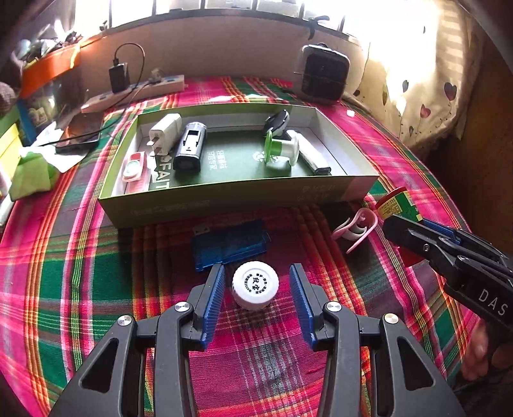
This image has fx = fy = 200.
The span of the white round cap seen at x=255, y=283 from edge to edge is 26 mm.
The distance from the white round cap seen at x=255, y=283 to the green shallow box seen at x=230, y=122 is 204 mm.
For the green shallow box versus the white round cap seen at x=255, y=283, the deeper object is the green shallow box.
